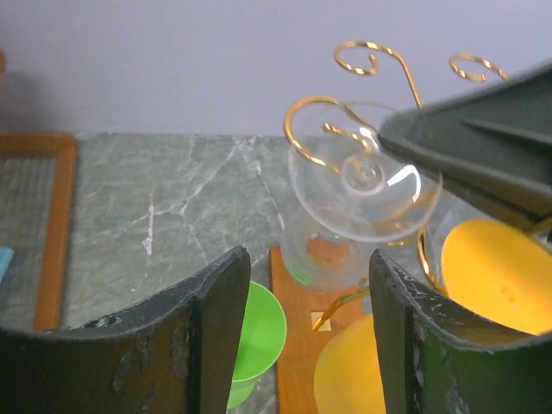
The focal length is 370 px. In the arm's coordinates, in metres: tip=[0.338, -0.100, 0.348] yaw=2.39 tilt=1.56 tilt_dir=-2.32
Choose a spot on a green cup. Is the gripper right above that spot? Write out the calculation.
Green cup: pixel (265, 321)
Spot straight below the gripper: (255, 372)
Offset right in the image: about 0.005 m
Offset up in the image: about 0.051 m
Image right, in the arm's axes = (cos(yaw), sin(yaw)) = (cos(2.39), sin(2.39)) = (-0.731, 0.683)
Image up, in the arm's axes = (-sin(yaw), cos(yaw)) = (-0.683, -0.731)
Move = offset right * image right + offset up * image up = 0.005 * (-0.731, 0.683) + 0.051 * (-0.683, -0.731) = (-0.038, -0.034) m
Goal = tip + move = (0.338, -0.100) + (-0.038, -0.034) = (0.300, -0.134) m
Length of the move = sqrt((-0.038)^2 + (-0.034)^2) = 0.051 m
Lined up (within 0.02 m)? 0.051 >= 0.02, so no
